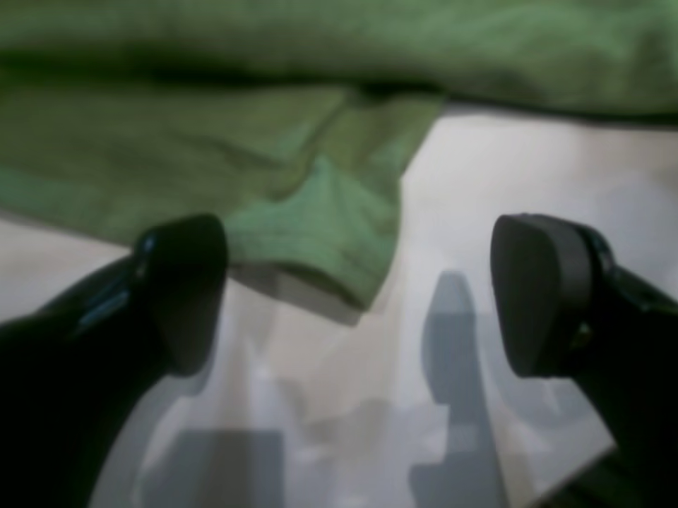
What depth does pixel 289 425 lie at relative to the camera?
0.395 ft

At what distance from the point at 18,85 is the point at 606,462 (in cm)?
22.9

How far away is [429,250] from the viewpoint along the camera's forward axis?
0.428ft

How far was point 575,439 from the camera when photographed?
129 millimetres

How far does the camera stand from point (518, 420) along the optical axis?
0.127 m

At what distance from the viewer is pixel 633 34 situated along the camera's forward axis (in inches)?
5.59

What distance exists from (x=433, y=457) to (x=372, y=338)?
0.044 metres

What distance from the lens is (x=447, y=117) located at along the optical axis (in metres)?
0.143

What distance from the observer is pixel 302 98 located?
0.390 feet

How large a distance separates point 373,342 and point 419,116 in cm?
8.0

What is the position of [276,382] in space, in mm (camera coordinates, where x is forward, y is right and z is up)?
(121, -19, -40)

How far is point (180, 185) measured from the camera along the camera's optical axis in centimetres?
11.3

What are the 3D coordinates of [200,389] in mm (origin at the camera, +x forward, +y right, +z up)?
(119, -41, -41)

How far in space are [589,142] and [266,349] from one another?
149 millimetres

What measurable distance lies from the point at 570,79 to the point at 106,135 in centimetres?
16.5

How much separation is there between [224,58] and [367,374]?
110mm

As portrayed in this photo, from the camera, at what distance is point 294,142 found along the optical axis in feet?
0.378

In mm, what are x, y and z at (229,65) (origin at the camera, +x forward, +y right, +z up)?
(123, -34, 59)
